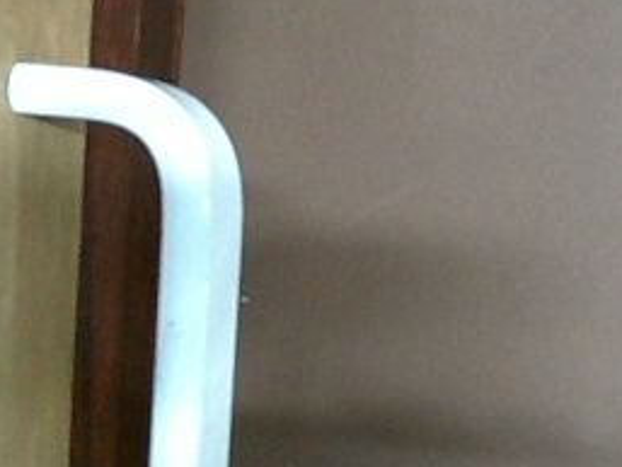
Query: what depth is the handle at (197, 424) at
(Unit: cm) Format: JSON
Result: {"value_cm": 14.2}
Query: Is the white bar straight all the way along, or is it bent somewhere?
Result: Bent near the top
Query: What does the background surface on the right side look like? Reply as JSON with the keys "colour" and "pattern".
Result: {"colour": "grey-brown", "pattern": "plain"}
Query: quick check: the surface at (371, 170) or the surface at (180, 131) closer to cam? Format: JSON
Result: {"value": "surface at (180, 131)"}
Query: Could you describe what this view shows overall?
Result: A white bar, which looks like a handle, runs up the left side of the view and curves over to the left at the top. Behind it are a tan strip at the far left, a dark reddish-brown strip, and a plain grey-brown surface filling the right side. The picture is a slightly blurry close-up.
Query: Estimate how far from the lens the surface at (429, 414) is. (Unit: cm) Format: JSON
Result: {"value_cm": 28.2}
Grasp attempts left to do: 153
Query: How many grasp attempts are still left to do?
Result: There are 153 grasp attempts left to do.
